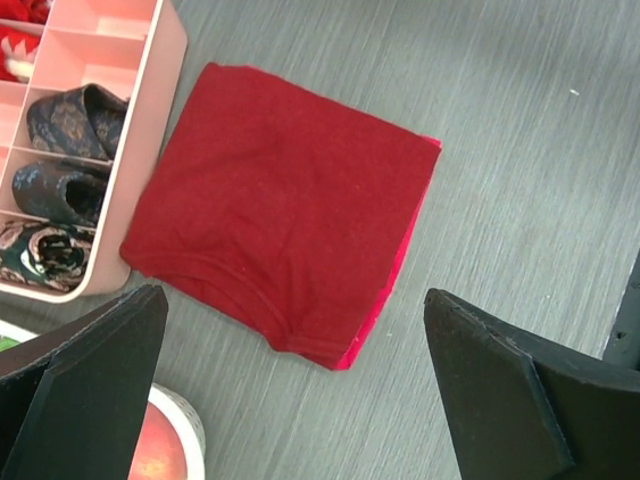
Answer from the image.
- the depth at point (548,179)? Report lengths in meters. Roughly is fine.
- 0.41 meters.
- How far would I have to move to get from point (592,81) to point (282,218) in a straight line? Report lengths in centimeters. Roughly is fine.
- 32 centimeters.
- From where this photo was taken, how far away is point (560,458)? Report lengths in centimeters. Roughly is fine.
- 7 centimeters.
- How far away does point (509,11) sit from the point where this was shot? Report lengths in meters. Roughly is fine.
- 0.44 meters.
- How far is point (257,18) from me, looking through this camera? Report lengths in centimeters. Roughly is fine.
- 46 centimeters.
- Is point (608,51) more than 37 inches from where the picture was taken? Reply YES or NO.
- NO.
